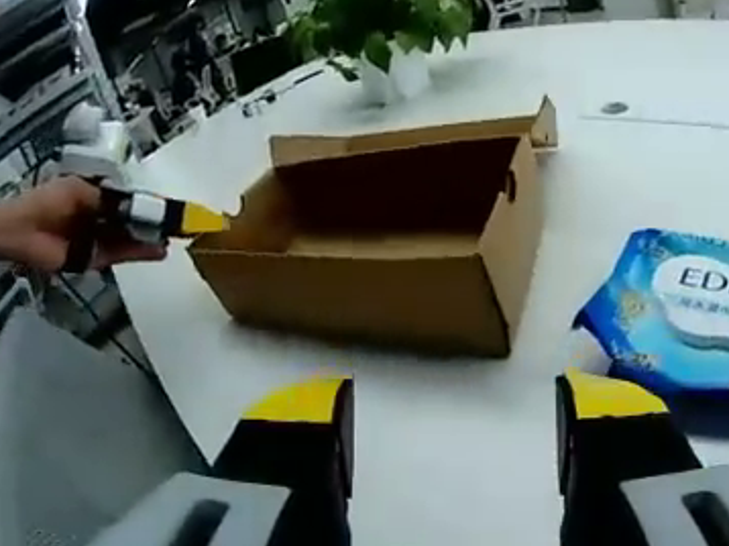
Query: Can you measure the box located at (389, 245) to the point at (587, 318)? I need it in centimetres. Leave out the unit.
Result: 24.5
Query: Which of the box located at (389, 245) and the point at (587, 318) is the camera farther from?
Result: box located at (389, 245)
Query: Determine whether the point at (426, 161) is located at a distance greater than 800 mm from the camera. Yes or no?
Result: No.
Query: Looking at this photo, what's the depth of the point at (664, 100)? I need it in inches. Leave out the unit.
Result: 16.8
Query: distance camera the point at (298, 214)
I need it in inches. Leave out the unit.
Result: 19.7
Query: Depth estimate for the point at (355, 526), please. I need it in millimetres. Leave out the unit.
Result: 223
